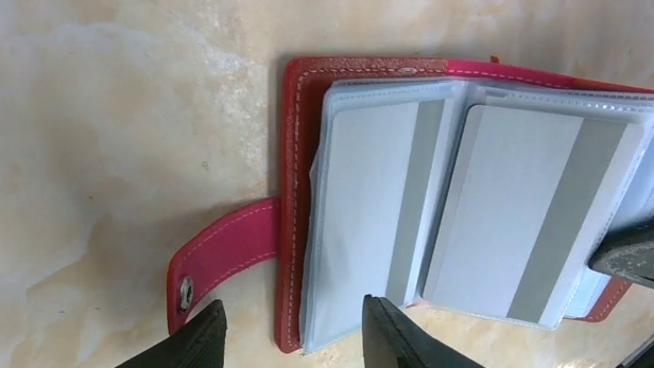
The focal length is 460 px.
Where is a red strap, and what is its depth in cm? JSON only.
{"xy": [235, 244], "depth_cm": 14.5}
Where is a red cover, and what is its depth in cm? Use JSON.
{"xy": [313, 71], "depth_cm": 13.1}
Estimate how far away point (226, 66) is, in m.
0.124
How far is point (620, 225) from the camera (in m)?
0.166
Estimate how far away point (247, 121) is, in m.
0.134
